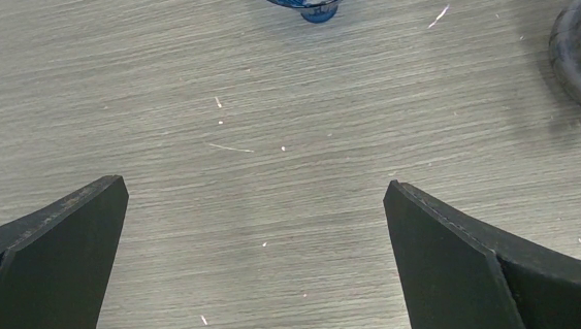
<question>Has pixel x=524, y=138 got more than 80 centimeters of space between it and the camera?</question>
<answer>no</answer>
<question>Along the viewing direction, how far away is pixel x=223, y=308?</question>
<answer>32.6 centimeters</answer>
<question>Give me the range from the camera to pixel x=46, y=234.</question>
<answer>9.3 centimeters</answer>
